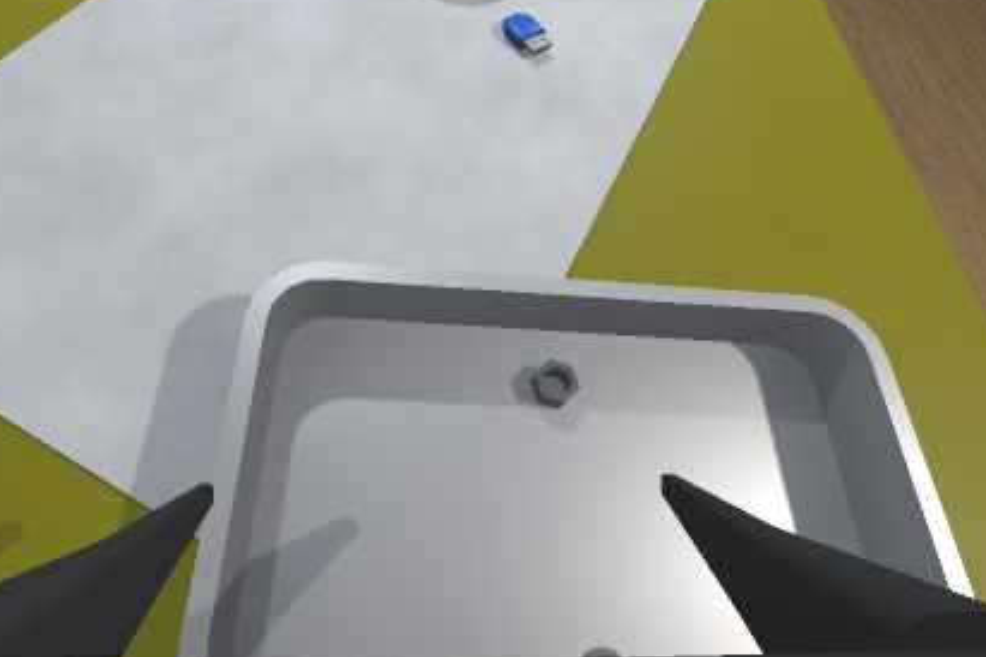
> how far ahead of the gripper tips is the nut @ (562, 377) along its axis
9.3 cm
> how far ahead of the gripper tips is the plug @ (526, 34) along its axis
21.0 cm
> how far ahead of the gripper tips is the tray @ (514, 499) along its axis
6.6 cm
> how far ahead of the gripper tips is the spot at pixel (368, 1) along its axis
22.9 cm
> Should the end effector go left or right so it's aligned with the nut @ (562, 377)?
right
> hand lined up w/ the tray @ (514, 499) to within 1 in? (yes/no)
no
